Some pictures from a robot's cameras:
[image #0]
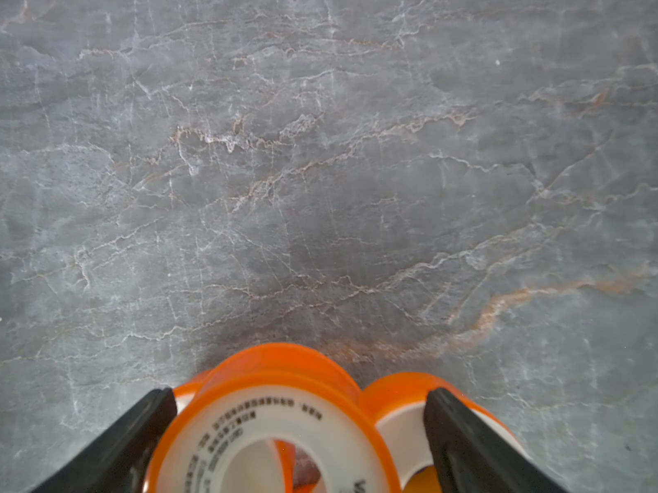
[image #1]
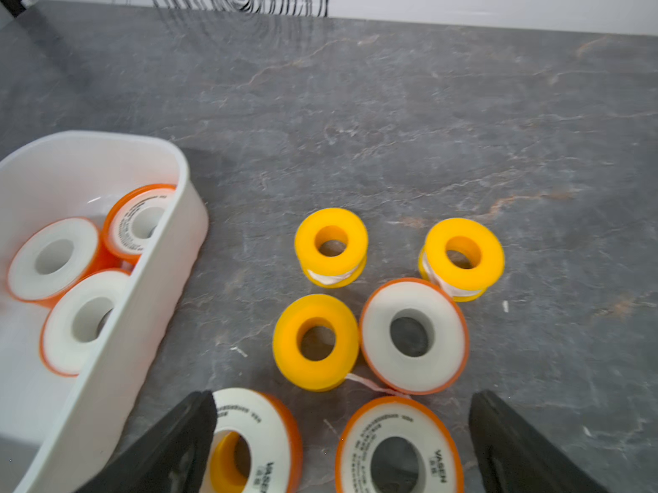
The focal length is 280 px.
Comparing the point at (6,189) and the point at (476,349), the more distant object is the point at (6,189).
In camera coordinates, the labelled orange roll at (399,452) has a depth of 18.1 centimeters.
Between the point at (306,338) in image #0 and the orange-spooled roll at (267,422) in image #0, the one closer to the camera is the orange-spooled roll at (267,422) in image #0.
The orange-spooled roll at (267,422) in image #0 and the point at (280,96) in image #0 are 14.8 centimeters apart.
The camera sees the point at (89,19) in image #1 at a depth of 48.2 centimeters.
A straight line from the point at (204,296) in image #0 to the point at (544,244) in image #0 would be 18.0 centimeters long.
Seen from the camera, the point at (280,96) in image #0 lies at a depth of 15.4 centimeters.
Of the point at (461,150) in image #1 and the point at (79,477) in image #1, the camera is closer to the point at (79,477) in image #1.
